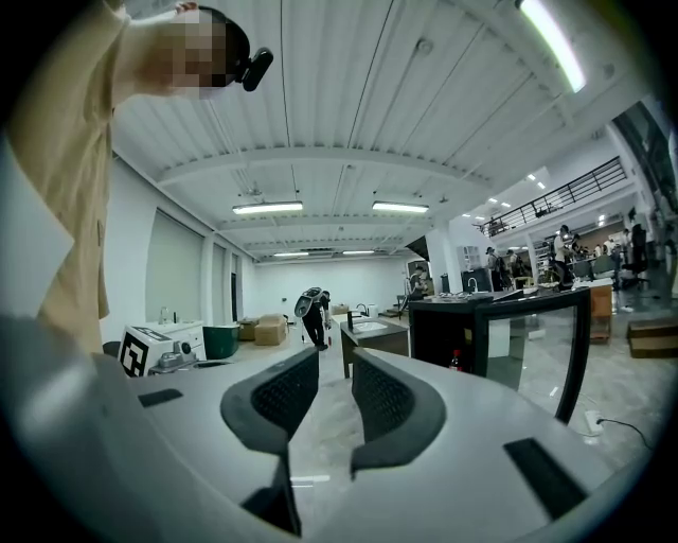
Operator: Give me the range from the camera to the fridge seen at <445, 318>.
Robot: ~72 cm
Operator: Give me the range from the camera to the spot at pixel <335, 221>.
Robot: ~383 cm
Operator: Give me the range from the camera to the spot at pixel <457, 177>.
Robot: ~211 cm
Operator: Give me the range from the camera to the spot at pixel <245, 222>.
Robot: ~346 cm
